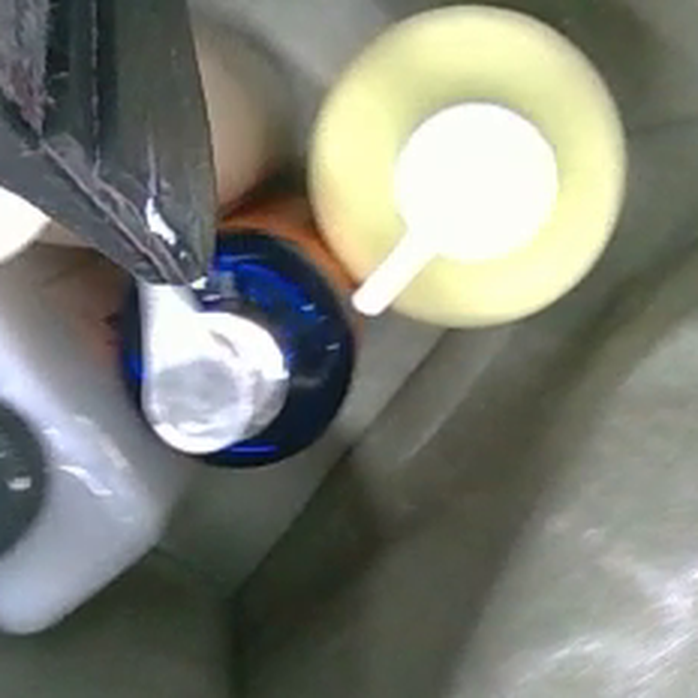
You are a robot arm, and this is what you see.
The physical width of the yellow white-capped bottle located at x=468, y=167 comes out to 0.075 metres.
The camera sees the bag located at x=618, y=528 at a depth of 0.206 metres.
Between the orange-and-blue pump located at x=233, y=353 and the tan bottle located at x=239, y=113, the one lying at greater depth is the tan bottle.
